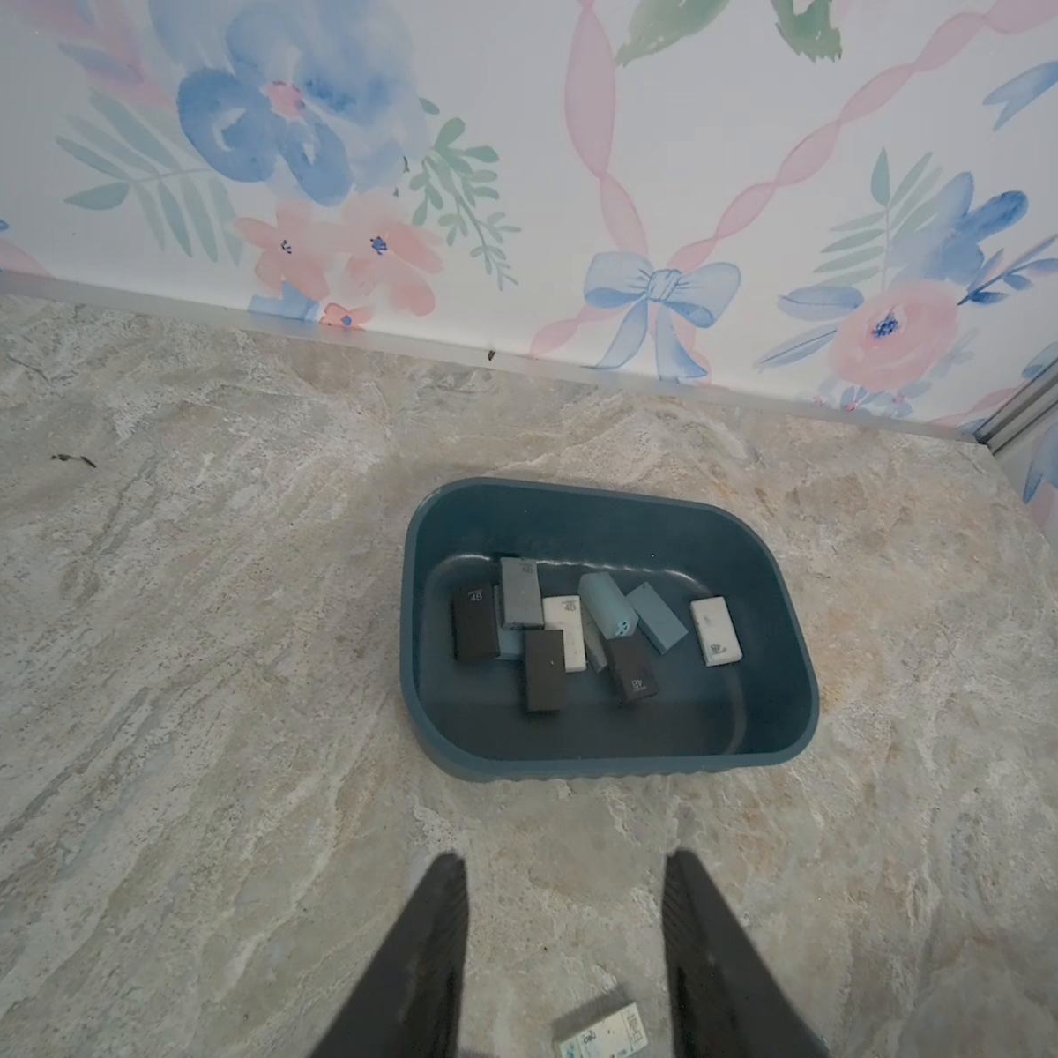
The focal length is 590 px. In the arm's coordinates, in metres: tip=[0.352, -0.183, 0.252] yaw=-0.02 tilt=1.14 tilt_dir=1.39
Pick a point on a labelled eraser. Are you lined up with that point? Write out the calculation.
Labelled eraser: at (660, 622)
Going straight down, the gripper lands at: (409, 967)
Gap right in the image ~ 0.141 m
Gap up in the image ~ 0.186 m
Image right, in the arm's axes = (cos(yaw), sin(yaw)) = (cos(-0.02), sin(-0.02)) = (1.000, -0.020)
Image up, in the arm's axes = (-sin(yaw), cos(yaw)) = (0.020, 1.000)
Move = gap right * image right + gap up * image up = 0.141 * (1.000, -0.020) + 0.186 * (0.020, 1.000) = (0.145, 0.183) m
Goal = tip + move = (0.352, -0.183) + (0.145, 0.183) = (0.497, 0.000) m
Distance to move = sqrt(0.145**2 + 0.183**2) = 0.233 m
Lined up (within 0.02 m)? 0.233 >= 0.02, so no
